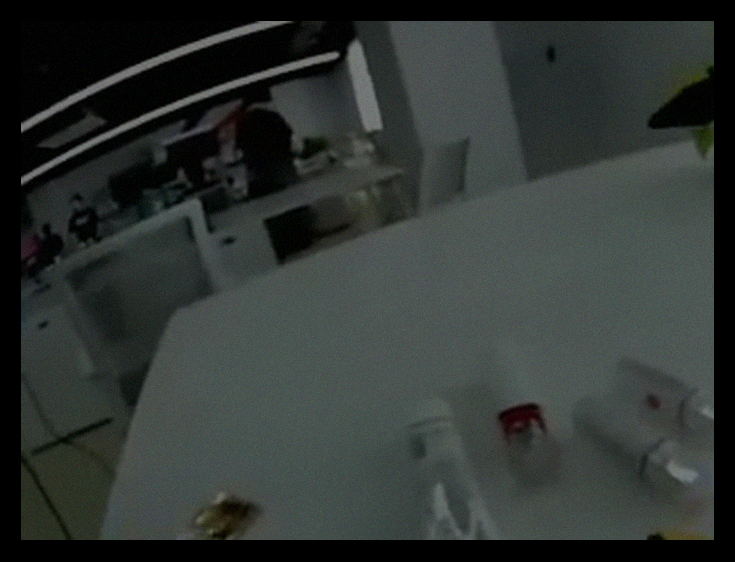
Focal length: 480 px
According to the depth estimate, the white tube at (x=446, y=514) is 29.4 cm from the camera.
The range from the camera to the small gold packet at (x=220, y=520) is 36.6 cm.
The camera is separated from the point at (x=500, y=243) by 83.9 cm.
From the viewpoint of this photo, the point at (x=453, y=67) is 277.5 cm away.
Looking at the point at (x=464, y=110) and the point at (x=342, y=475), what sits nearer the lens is the point at (x=342, y=475).
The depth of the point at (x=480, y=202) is 119.0 cm.
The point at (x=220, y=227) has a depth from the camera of 247.0 cm.
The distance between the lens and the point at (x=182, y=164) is 471.3 cm.
